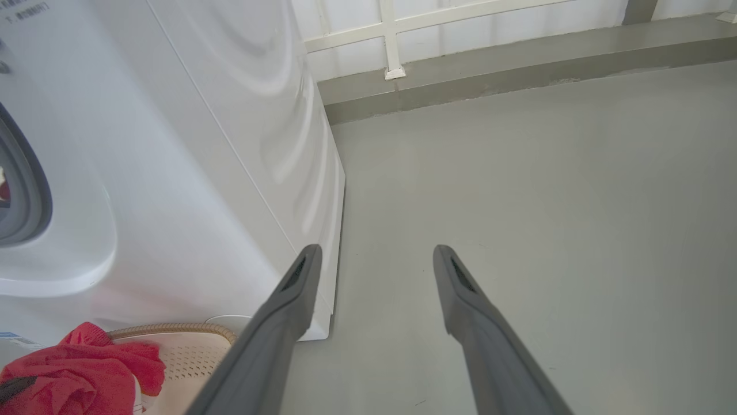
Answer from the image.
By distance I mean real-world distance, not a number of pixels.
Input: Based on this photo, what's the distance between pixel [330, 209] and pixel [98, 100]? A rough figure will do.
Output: 387 mm.
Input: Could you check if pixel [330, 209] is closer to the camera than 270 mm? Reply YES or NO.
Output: NO.
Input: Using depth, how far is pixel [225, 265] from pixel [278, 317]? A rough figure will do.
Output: 253 mm.
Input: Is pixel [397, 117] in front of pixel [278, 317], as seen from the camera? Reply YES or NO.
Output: NO.
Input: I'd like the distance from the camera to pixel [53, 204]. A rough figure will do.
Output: 255 mm.
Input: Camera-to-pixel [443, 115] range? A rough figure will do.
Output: 853 mm.
